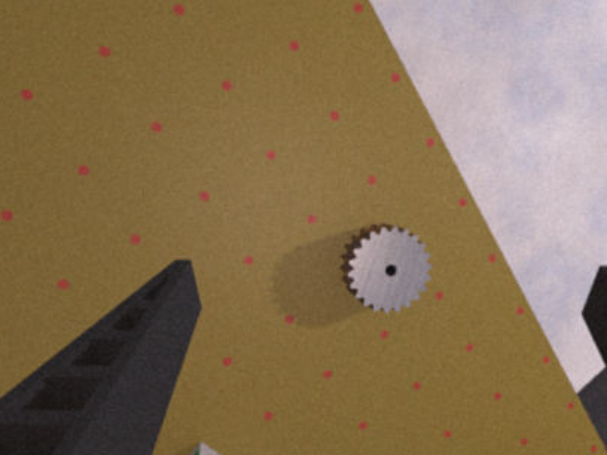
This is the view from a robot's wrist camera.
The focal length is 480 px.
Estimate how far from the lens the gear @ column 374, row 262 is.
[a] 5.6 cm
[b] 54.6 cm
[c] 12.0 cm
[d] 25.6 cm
d
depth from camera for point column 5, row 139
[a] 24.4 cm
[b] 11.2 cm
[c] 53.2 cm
a
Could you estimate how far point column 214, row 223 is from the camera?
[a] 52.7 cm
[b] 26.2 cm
b
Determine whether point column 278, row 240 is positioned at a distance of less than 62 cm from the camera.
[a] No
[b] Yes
b
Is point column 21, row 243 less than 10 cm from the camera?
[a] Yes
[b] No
b
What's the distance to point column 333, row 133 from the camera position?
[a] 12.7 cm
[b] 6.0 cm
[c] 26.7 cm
c
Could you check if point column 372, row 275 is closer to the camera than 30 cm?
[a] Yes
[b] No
a
